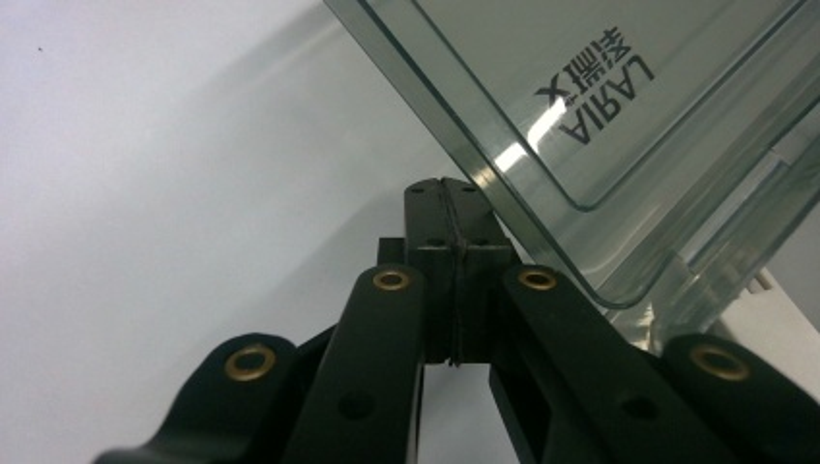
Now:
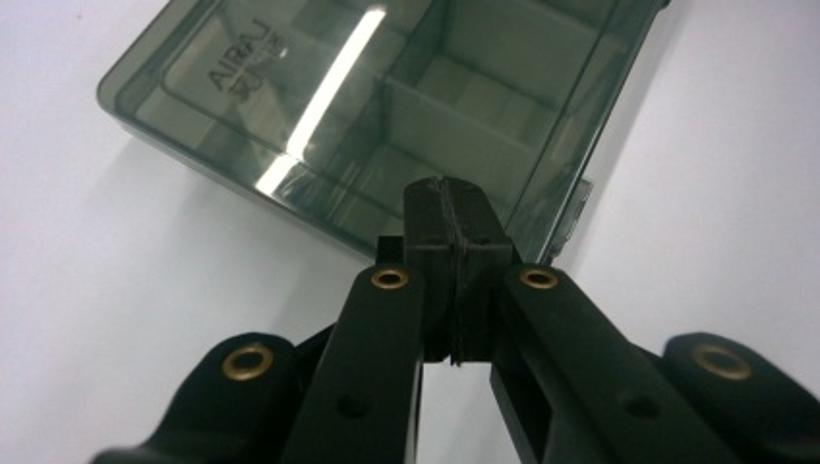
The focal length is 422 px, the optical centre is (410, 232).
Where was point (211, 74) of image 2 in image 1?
out of view
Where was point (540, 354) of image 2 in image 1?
on the gripper
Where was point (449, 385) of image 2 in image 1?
out of view
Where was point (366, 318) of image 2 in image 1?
on the gripper
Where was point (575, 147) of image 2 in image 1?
moved
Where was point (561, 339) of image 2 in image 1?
on the gripper
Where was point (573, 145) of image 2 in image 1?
moved
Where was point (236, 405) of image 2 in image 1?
on the gripper
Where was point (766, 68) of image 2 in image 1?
out of view
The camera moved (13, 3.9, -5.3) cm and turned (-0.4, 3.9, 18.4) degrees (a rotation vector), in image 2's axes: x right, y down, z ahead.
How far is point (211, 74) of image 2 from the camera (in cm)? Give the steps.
In image 1: out of view, so can't triangulate
Estimated depth: about 12.4 cm
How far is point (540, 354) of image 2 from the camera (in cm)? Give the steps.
In image 1: it moves with the camera, so can't triangulate
Estimated depth: about 6.3 cm
